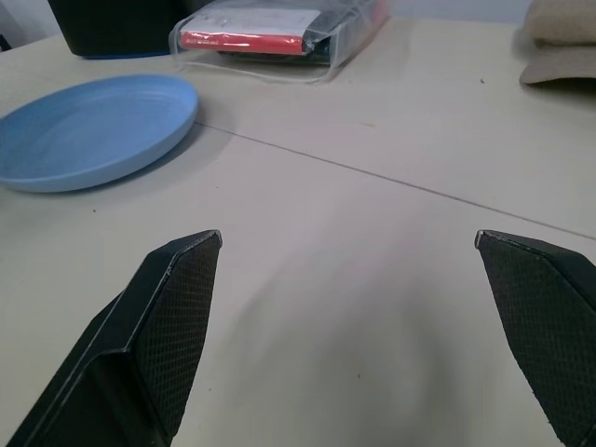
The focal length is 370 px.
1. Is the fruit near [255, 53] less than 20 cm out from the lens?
I can't spot any fruit.
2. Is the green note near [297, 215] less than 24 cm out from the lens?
I don't see a green note.
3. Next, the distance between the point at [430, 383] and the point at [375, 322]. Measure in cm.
3.6 cm
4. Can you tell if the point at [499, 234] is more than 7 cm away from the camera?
yes
